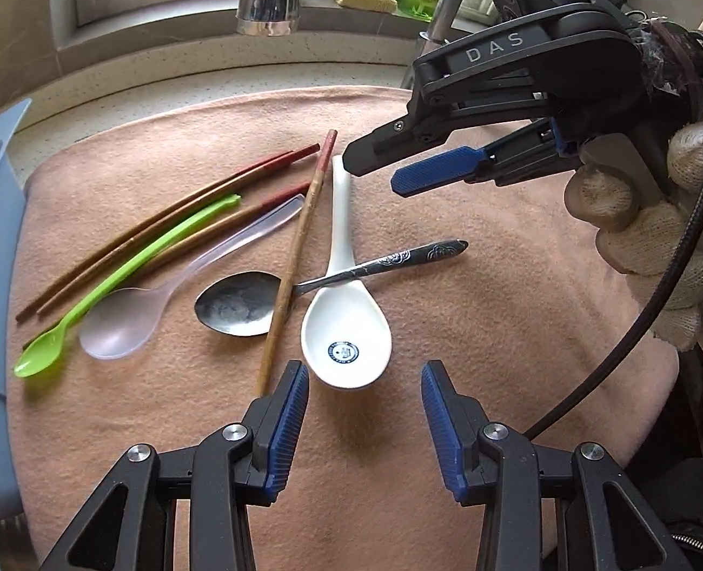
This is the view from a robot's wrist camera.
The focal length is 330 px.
**Judging by depth only, is point (x=345, y=255) nearer to the viewer than point (x=173, y=379)?
[A] Yes
[B] No**
B

**Which one's further back, point (x=541, y=53) or point (x=220, y=356)?
[A] point (x=220, y=356)
[B] point (x=541, y=53)**
A

**So how much further back is point (x=541, y=416) than point (x=302, y=524), then?
[A] 16.7 centimeters
[B] 10.6 centimeters
[C] 4.3 centimeters
[D] 6.7 centimeters**
C

**Quick one: depth of point (x=403, y=180)?
[A] 18.8 centimeters
[B] 32.9 centimeters
[C] 100.8 centimeters
[D] 57.6 centimeters**
A

**Tell me the distance between point (x=403, y=180) and point (x=541, y=416).
[A] 16.3 centimeters
[B] 28.9 centimeters**
A

